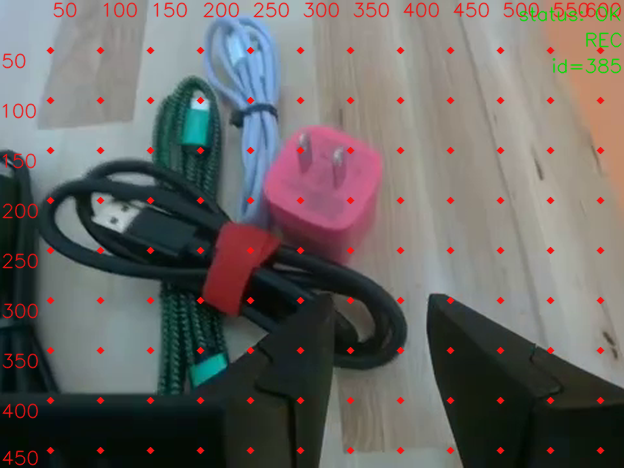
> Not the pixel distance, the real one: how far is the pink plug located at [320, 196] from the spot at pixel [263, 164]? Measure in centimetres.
Around 3.7 cm
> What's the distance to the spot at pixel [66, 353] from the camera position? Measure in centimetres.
Around 16.6 cm
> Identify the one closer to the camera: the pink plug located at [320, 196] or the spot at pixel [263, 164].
The pink plug located at [320, 196]
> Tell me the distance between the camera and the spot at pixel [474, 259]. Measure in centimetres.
Around 16.6 cm
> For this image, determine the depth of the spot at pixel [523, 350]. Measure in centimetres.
Around 7.1 cm
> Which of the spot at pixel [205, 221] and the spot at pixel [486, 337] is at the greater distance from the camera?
The spot at pixel [205, 221]
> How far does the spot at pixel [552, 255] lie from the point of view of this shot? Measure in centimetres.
Around 16.4 cm
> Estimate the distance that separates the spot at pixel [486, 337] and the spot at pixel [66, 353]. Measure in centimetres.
Around 15.6 cm
